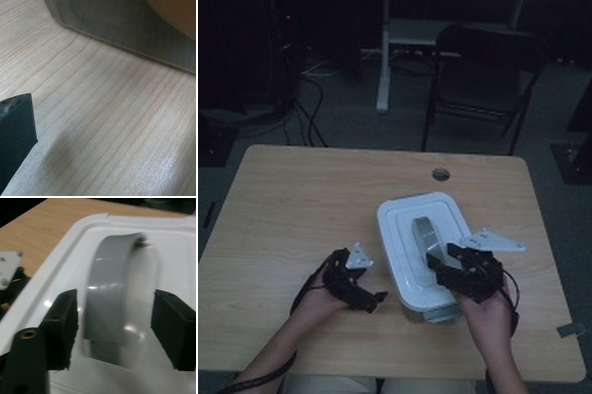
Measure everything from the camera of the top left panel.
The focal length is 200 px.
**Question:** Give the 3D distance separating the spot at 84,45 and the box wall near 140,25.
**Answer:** Around 0.045 m, point to point.

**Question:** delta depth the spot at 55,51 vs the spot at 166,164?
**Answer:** Around 0.036 m deeper.

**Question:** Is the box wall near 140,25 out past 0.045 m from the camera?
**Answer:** Yes

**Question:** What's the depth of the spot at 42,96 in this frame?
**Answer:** About 0.124 m from the camera.

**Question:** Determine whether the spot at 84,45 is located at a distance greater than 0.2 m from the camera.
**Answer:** No

